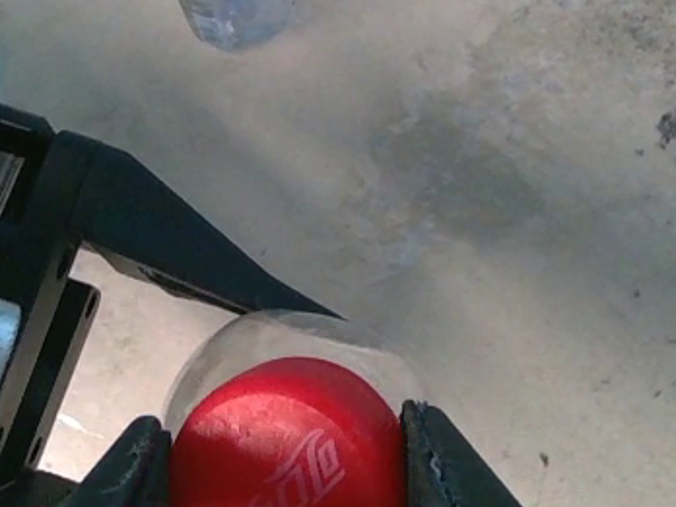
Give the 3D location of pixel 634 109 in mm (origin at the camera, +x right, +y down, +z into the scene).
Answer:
(137, -67, 361)

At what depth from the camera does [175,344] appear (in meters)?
0.34

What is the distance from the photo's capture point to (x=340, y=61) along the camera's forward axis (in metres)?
0.37

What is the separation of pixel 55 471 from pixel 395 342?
0.520 feet

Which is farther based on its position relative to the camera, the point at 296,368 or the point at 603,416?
the point at 603,416

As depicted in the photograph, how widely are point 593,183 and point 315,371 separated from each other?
288 mm

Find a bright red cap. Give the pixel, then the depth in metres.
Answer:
(288,494), 0.090 metres

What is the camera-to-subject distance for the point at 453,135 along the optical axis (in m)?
0.36

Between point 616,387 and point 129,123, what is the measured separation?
251 mm

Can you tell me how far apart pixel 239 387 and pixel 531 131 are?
0.29 m

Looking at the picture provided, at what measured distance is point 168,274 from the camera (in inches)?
6.33

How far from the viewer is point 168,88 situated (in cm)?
36.7

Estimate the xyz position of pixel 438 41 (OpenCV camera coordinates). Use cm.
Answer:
(4.8, -10.3, 36.9)

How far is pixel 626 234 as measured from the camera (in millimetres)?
349

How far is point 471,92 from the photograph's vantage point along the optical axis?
0.36 metres

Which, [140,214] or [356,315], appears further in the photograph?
[356,315]

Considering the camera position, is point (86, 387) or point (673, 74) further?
point (673, 74)

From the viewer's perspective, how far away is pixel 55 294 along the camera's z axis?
16.0cm
